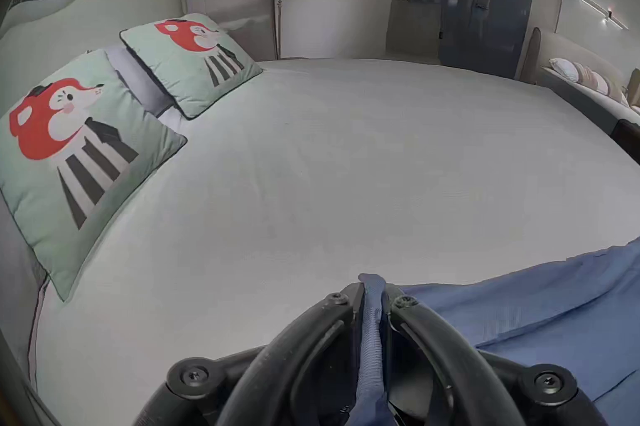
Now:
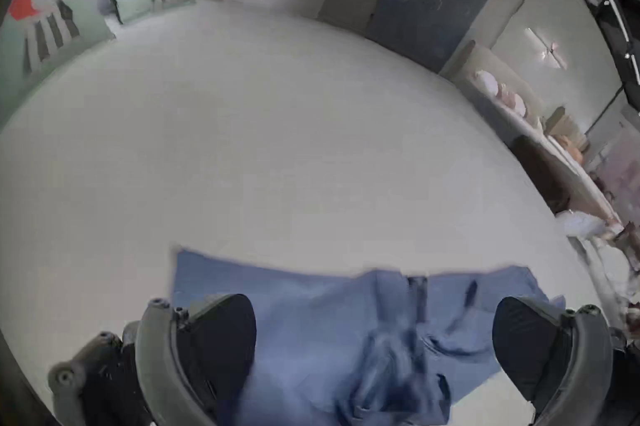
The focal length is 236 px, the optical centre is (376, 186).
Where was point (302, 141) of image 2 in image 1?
[512, 265]
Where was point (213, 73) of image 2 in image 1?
[353, 182]
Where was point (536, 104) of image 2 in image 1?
[614, 75]
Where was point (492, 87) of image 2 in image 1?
[571, 73]
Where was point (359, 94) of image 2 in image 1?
[512, 156]
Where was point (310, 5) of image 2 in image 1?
[372, 42]
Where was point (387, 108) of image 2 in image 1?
[542, 164]
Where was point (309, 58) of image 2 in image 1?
[435, 118]
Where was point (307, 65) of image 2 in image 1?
[442, 131]
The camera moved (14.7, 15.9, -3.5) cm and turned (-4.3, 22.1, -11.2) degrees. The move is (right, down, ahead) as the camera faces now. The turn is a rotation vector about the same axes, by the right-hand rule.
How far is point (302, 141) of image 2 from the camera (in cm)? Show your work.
In image 1: (512, 265)
Lens distortion: too large to triangulate
Depth ≈ 32.4 cm
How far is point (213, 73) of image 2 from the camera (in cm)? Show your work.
In image 1: (353, 182)
Lens distortion: too large to triangulate
Depth ≈ 33.3 cm
